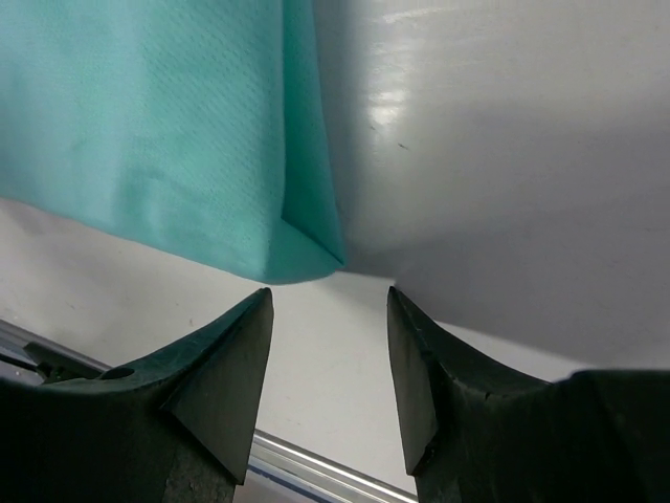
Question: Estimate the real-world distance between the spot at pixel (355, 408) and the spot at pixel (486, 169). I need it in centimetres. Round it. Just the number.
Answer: 15

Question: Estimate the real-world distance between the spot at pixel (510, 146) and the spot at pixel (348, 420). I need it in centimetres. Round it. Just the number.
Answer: 18

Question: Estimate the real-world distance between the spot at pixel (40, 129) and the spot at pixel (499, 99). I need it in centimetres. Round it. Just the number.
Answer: 18

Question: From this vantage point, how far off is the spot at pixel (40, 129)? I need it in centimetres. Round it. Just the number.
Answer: 17

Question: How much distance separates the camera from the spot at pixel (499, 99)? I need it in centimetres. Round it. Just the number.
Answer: 9

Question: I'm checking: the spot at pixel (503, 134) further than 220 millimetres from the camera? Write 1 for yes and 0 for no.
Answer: 0

